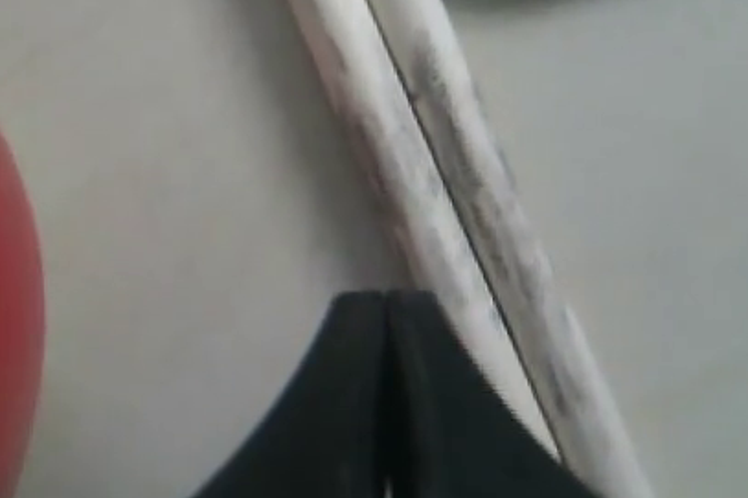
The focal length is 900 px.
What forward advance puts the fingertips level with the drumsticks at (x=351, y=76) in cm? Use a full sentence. Ignoring sideways offset, the drumsticks at (x=351, y=76) are ahead of the fingertips along the gripper's axis by 6.3 centimeters.
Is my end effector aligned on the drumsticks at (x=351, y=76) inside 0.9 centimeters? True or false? False
